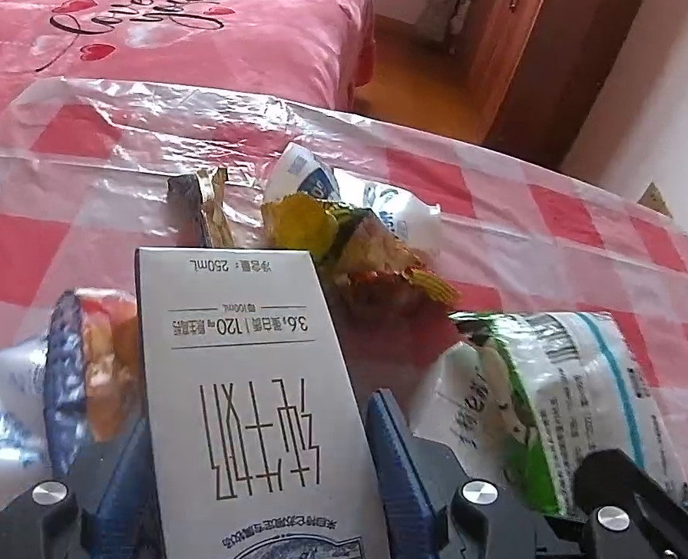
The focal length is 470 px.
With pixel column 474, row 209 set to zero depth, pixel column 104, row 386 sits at -18.1 centimetres.
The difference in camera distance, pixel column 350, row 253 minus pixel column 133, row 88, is -12.4 centimetres.
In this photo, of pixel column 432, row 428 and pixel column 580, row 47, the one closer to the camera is pixel column 432, row 428.
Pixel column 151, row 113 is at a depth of 28.4 centimetres.
